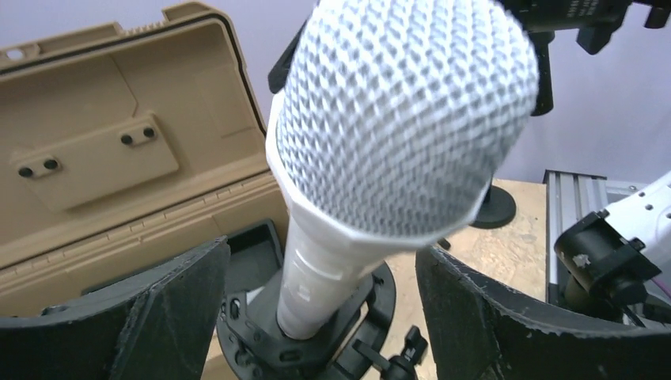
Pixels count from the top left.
How far across, left or right, is the white microphone from the jaws? Tell me briefly.
1.7 cm right, approximately.

If the gripper were to line up with the toolbox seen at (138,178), would it shift left or right? Tell me briefly.
Pretty sure it's left.

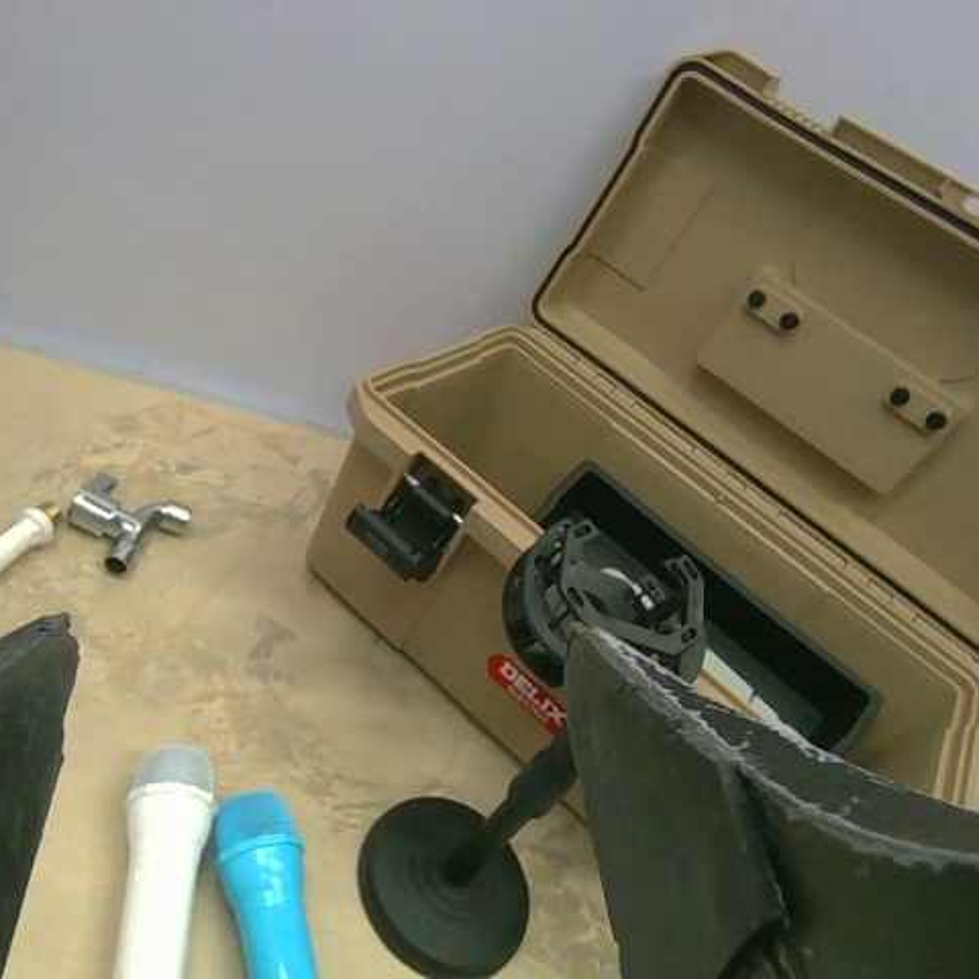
How far across, left or right, is the black round-base stand seen at (441,871) from the jaws? Tell me briefly.
5.2 cm right, approximately.

If the gripper were to line up with the blue microphone, would it shift left or right? Tell me briefly.
Pretty sure it's left.

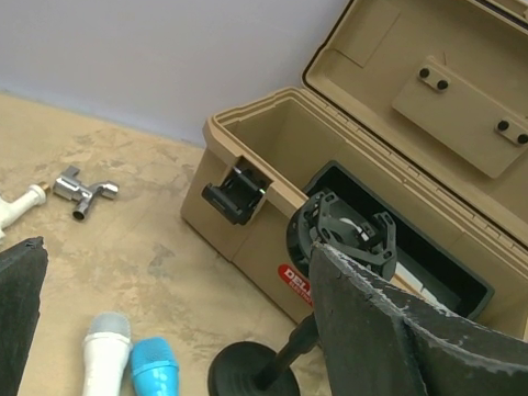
How far across, left or right, is the black round-base stand seen at (253,381) from the jaws? Tell me briefly.
6.2 cm right, approximately.

If the gripper were to line up with the blue microphone, would it shift left or right? Tell me briefly.
Pretty sure it's left.

